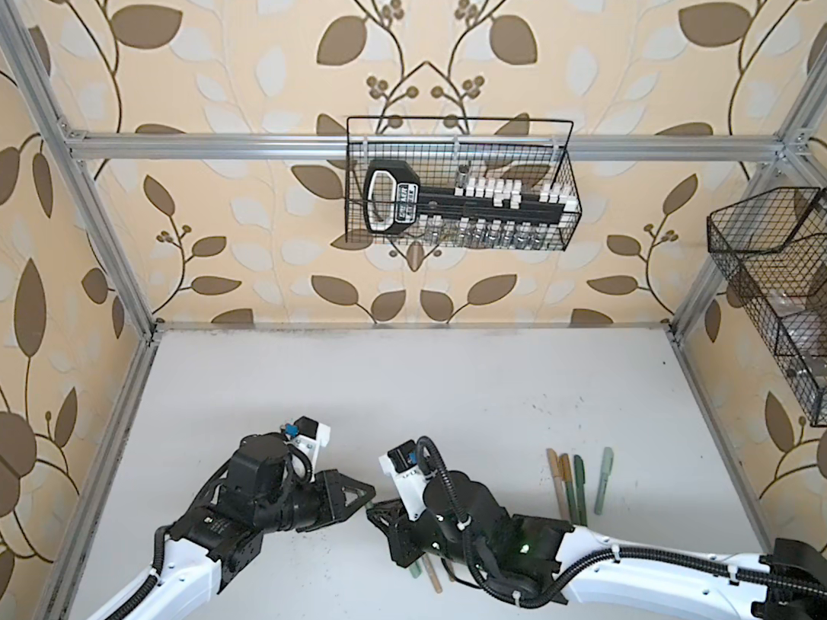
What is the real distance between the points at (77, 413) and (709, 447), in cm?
117.0
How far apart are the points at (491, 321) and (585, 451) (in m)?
0.371
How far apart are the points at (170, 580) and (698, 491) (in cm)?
88.3
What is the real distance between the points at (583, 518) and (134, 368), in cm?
97.3
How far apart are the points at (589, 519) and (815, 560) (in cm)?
49.4
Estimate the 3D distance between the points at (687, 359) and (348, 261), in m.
0.771
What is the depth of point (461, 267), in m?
1.157
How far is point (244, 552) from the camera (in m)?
0.603
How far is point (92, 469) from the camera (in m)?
1.078
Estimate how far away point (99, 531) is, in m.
0.956
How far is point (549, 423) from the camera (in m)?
1.084
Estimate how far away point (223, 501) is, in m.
0.642
